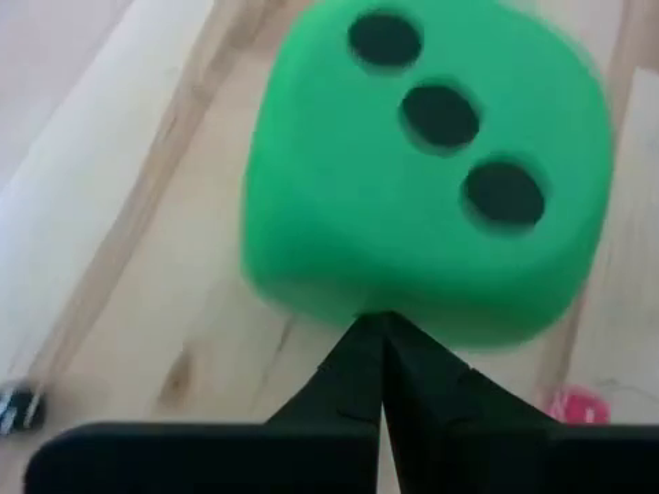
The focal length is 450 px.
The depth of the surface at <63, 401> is 15 centimetres.
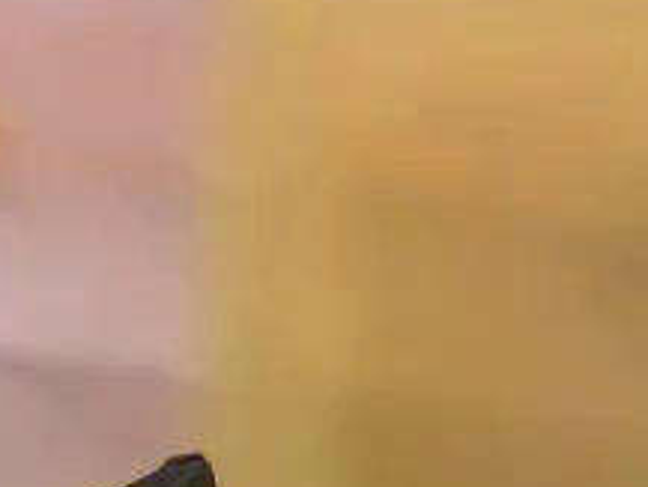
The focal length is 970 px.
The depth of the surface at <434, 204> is 24 centimetres.
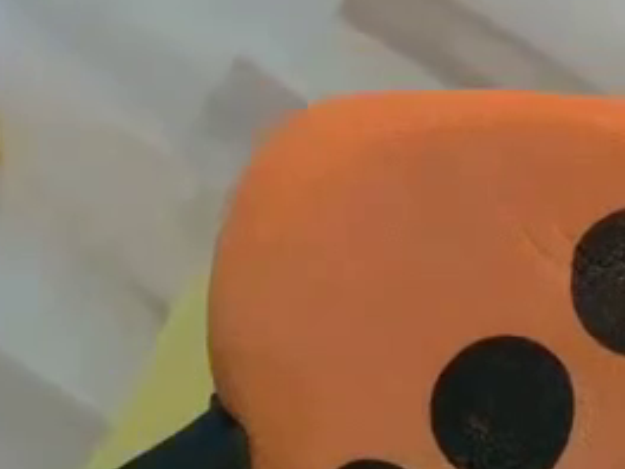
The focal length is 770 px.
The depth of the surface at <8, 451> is 30 centimetres.
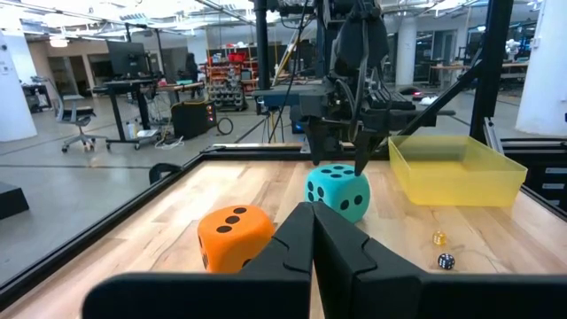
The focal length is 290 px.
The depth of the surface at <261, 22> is 118 centimetres.
